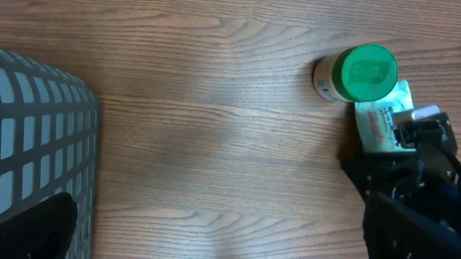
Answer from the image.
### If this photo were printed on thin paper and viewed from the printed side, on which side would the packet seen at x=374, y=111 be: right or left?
Right

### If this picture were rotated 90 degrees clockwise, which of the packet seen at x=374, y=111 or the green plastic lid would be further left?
The packet

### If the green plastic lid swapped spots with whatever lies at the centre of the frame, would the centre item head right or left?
Right

